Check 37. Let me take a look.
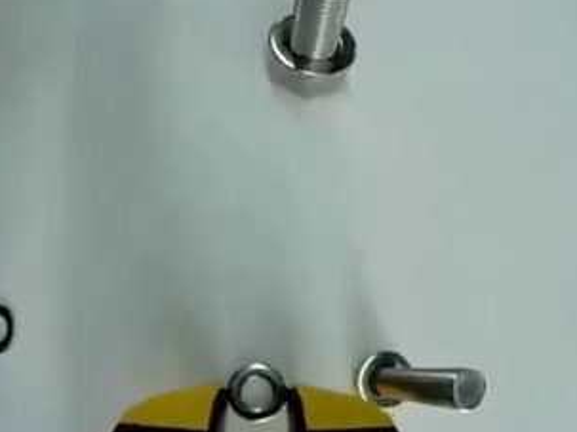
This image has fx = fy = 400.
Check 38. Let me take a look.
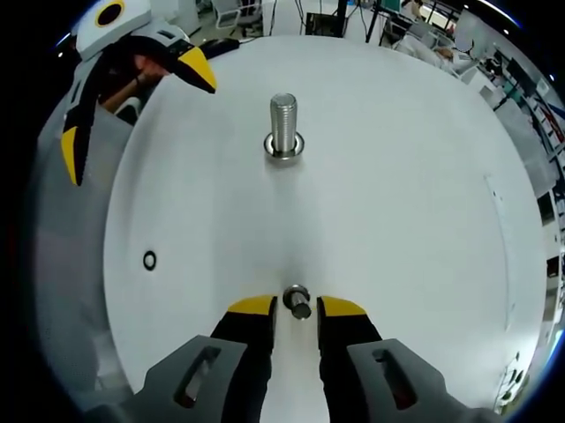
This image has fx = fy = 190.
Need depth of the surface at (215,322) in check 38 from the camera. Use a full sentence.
Looking through the camera, the surface at (215,322) in check 38 is about 4.9 inches away.
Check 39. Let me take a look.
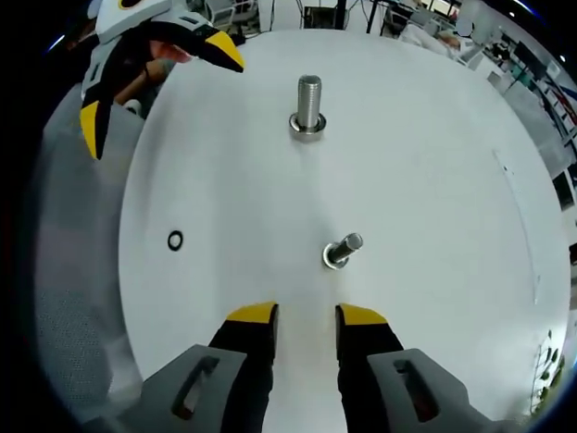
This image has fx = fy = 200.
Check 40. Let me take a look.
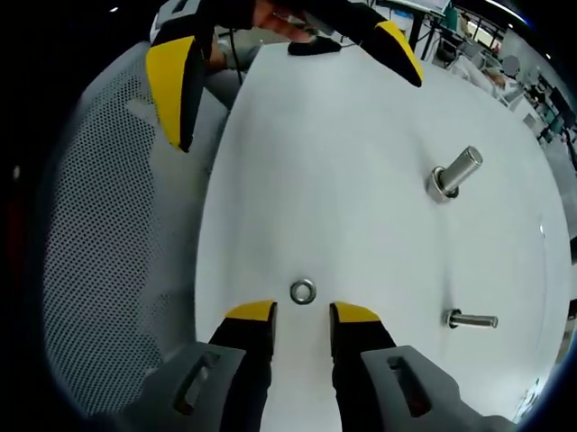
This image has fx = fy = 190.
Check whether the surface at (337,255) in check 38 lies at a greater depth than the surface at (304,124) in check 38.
No
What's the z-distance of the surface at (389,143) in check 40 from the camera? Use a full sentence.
The z-distance from the camera to the surface at (389,143) in check 40 is 6.9 inches.
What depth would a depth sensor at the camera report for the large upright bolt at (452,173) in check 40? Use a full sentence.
The z-distance from the camera to the large upright bolt at (452,173) in check 40 is 4.7 inches.
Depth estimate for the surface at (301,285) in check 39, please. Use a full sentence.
Looking through the camera, the surface at (301,285) in check 39 is about 5.6 inches away.
